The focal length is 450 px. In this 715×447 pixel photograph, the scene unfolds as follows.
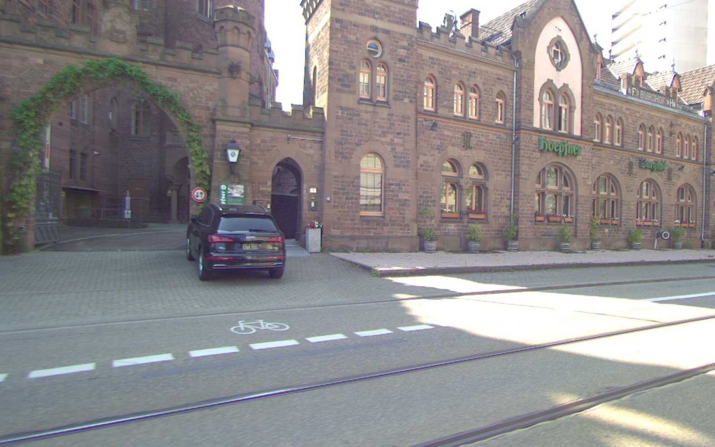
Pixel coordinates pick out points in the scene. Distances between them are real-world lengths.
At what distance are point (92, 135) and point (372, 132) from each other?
17804 mm

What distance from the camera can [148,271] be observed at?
1065 cm

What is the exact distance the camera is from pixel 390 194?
16.5 meters

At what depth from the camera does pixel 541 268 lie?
14412 millimetres

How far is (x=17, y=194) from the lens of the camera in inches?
507

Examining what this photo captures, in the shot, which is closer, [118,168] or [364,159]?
[364,159]

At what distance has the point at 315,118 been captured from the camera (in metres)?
15.9

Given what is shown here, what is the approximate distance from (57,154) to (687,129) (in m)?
35.3

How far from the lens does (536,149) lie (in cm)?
1993

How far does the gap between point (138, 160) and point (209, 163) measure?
16.3 meters

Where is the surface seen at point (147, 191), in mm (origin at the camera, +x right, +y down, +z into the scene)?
(-12802, -1861, 28466)

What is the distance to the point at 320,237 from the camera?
609 inches

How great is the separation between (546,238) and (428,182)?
22.4 feet

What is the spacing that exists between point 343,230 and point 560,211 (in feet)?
37.8

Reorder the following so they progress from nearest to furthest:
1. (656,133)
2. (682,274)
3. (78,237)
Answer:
(682,274) < (78,237) < (656,133)

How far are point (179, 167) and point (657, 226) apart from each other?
28.3 metres

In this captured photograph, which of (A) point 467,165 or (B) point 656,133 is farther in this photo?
(B) point 656,133

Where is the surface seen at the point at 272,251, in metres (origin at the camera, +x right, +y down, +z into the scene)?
(-1.87, 0.59, 10.11)

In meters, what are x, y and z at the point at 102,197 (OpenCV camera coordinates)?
(-14.44, -1.40, 26.57)

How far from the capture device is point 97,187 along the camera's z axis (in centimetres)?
2523

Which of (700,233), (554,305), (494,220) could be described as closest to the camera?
(554,305)

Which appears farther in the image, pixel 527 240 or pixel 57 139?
pixel 57 139

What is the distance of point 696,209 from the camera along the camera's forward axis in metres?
27.4
